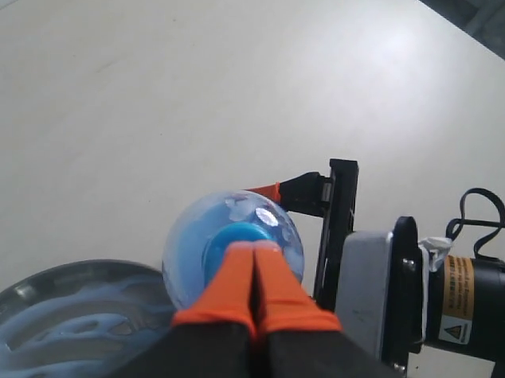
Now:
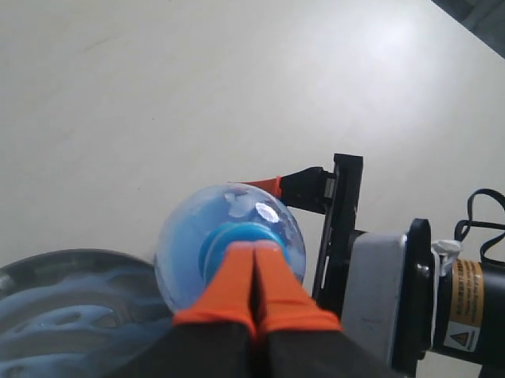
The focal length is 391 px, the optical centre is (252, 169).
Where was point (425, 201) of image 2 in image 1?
[430, 203]
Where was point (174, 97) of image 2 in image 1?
[180, 112]
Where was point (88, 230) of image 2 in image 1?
[103, 242]
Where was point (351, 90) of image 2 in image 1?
[352, 97]
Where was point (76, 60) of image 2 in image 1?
[87, 82]
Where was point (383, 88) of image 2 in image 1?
[383, 94]
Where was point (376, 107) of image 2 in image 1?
[377, 112]
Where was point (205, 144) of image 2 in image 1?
[211, 156]
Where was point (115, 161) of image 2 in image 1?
[126, 175]
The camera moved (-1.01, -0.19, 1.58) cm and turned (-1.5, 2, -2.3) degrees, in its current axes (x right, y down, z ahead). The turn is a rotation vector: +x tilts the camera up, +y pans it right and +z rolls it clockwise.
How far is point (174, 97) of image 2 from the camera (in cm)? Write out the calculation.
Match in image 1: (180, 112)
Lens distortion: small
Corrected for the turn = (180, 112) rotated by (1.5, -2, 2.3) degrees = (168, 98)
Shift in x = 168 - 174 = -6 px, too small to triangulate
Depth ≈ 43.6 cm
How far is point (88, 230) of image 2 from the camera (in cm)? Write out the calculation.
Match in image 1: (103, 242)
Lens distortion: small
Corrected for the turn = (103, 242) rotated by (1.5, -2, 2.3) degrees = (85, 226)
Shift in y = 226 - 230 = -4 px, too small to triangulate
Depth ≈ 36.0 cm
